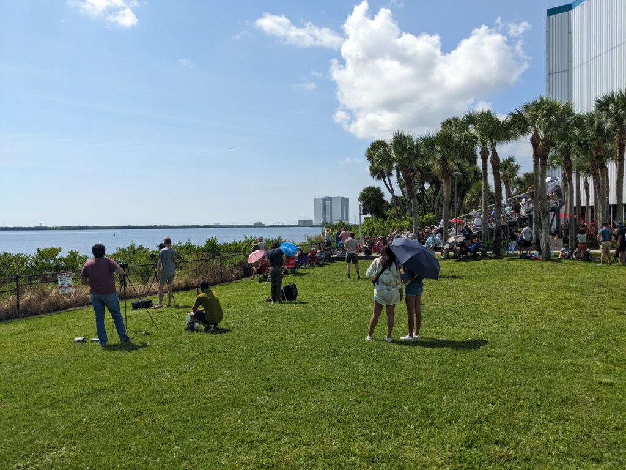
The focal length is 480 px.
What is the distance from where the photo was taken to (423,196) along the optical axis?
54.8 m

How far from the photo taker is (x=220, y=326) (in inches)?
371

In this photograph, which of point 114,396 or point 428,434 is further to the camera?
point 114,396

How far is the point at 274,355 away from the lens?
23.6 ft

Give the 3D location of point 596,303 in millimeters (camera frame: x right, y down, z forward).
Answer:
(6414, 1540, 10906)

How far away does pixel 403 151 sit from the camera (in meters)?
27.1

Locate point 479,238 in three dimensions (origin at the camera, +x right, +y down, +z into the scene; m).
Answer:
(9.83, 0.20, 28.48)

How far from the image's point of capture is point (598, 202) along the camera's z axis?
32125 millimetres

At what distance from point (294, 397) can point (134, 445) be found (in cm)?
175

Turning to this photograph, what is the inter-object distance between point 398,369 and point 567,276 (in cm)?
1181

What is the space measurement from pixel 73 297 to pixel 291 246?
667 centimetres

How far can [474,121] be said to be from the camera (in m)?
25.2

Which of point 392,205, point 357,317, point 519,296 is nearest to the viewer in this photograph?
point 357,317

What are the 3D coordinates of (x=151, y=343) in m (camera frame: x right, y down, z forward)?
(-2.72, 1.82, 8.15)

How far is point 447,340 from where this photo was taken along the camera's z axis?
792 cm

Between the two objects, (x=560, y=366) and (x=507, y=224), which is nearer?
(x=560, y=366)

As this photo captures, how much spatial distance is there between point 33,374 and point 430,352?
18.2ft

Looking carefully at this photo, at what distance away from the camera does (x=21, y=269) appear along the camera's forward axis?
15047 millimetres

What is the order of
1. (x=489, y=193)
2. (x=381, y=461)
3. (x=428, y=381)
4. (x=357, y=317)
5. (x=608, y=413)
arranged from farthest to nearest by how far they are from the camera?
1. (x=489, y=193)
2. (x=357, y=317)
3. (x=428, y=381)
4. (x=608, y=413)
5. (x=381, y=461)

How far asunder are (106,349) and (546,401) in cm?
642

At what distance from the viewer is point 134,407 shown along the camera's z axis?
5.24 meters

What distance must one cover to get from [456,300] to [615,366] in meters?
5.61

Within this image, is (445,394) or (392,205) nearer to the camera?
(445,394)
